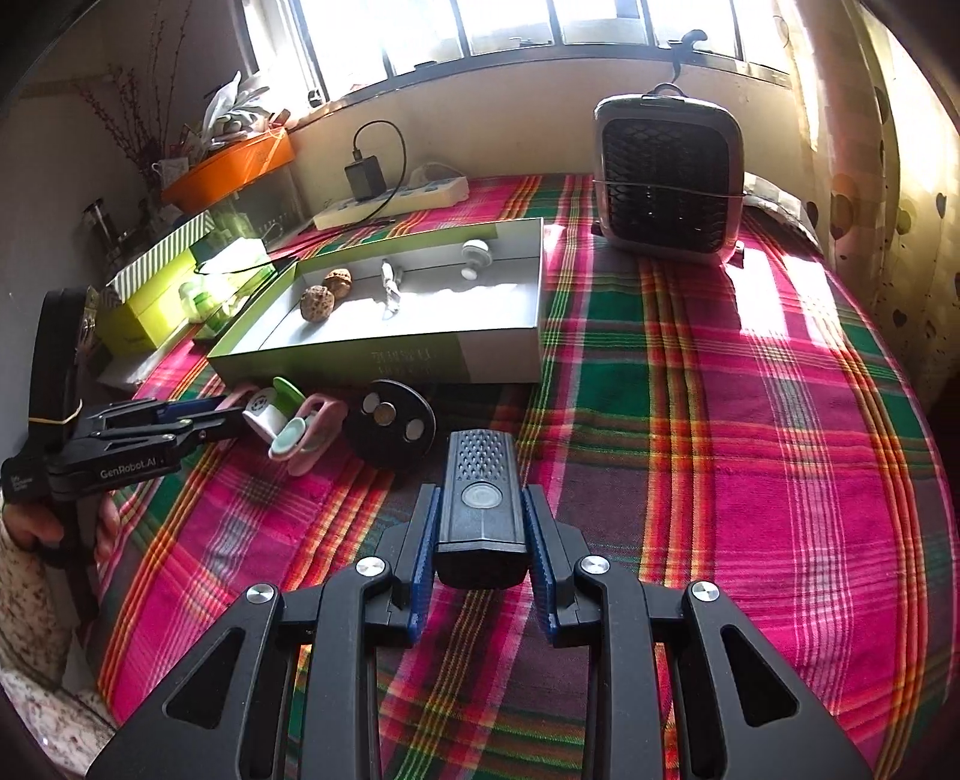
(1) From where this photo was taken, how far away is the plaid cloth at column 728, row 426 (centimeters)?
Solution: Looks like 14.8 cm.
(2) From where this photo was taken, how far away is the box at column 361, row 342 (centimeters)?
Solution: Looks like 18.8 cm.
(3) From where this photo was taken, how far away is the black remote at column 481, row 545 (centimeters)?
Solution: Looks like 9.2 cm.
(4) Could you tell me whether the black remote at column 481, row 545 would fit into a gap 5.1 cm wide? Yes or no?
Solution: yes
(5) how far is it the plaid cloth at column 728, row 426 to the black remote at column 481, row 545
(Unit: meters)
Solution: About 0.135 m, straight-line.
